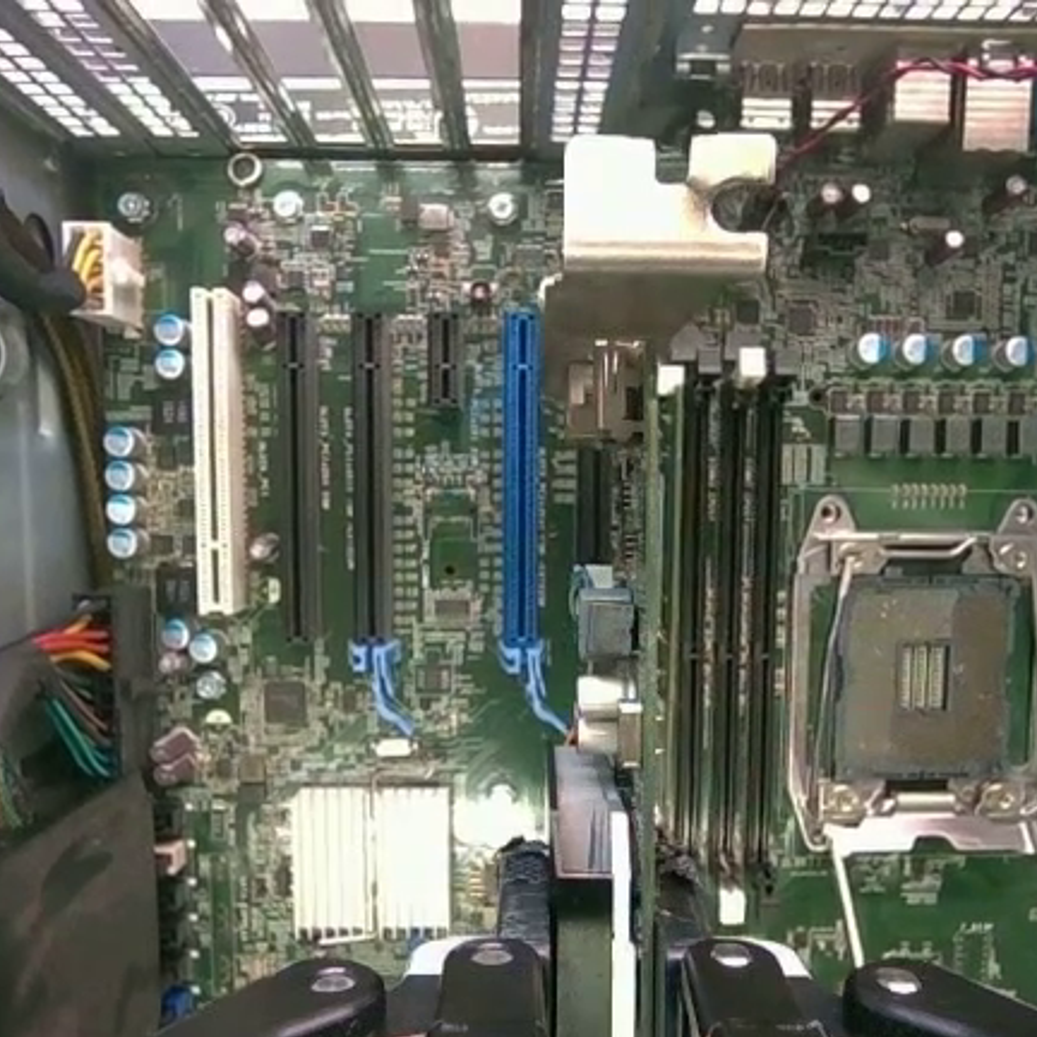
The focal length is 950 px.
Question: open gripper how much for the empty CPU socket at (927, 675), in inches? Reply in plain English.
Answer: The empty CPU socket at (927, 675) measures 2.2 inches across.

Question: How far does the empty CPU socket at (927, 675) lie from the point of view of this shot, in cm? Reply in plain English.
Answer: From where the picture was taken, the empty CPU socket at (927, 675) is about 27.1 centimetres away.

